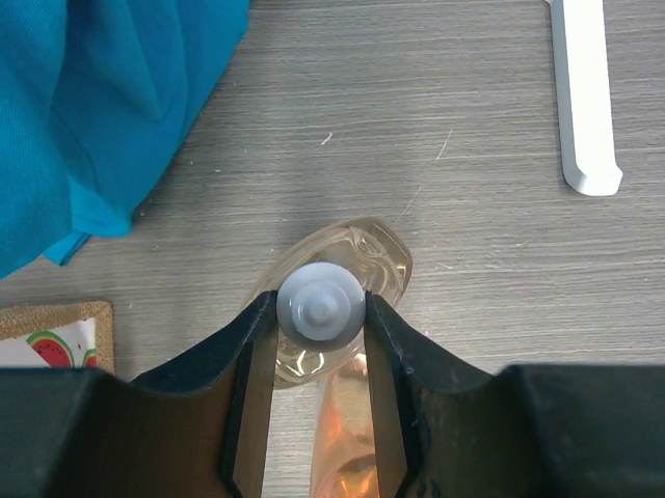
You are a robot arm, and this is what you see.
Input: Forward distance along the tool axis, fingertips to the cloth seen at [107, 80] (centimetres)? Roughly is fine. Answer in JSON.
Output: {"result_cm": 9}
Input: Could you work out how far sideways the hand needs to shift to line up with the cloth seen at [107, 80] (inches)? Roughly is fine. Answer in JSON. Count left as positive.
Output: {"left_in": 4}
